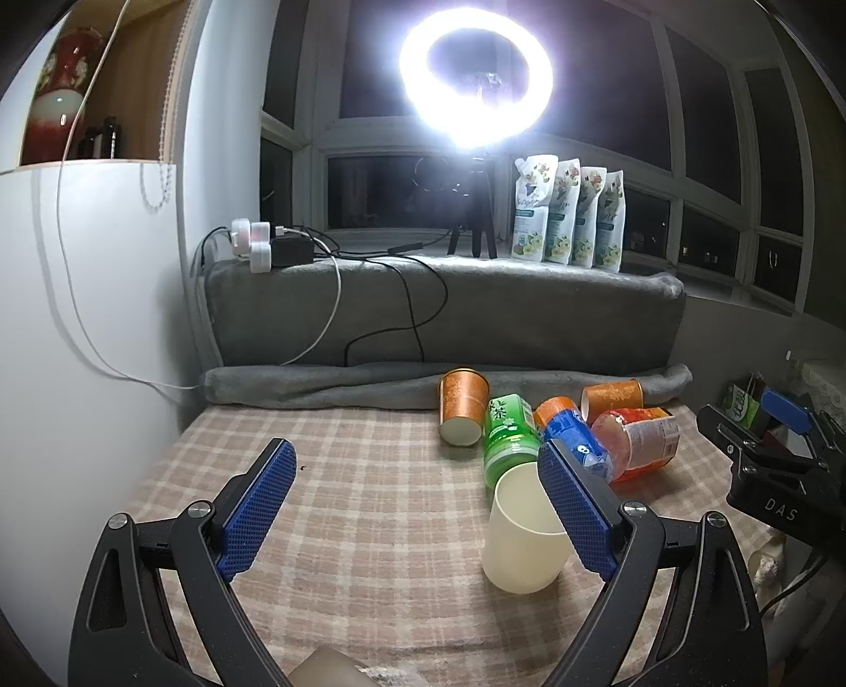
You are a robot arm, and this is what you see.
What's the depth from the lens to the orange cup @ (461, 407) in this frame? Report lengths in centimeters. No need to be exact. 38cm
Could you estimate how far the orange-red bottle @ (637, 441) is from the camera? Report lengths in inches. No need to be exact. 11in
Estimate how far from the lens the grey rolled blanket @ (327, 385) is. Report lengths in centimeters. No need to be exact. 46cm
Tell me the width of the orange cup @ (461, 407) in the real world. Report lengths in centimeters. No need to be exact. 6cm
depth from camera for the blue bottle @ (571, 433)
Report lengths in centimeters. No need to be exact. 32cm
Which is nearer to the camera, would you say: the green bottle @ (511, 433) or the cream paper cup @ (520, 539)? the cream paper cup
